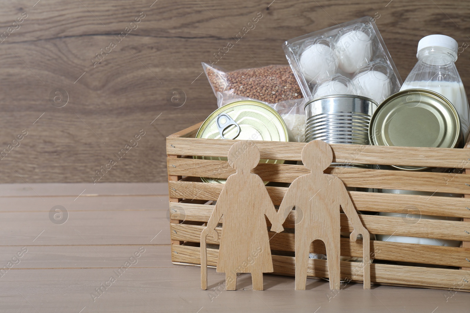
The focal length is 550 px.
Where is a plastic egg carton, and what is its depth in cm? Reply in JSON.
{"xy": [344, 61], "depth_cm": 72.1}
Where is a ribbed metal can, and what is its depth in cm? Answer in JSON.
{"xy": [339, 118], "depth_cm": 60.5}
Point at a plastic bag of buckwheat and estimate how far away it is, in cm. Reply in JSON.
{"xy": [256, 82], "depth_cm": 74.0}
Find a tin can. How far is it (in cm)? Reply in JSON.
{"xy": [243, 127], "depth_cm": 64.4}
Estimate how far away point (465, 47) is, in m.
0.877
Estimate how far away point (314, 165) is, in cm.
56.9
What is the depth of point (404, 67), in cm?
88.6
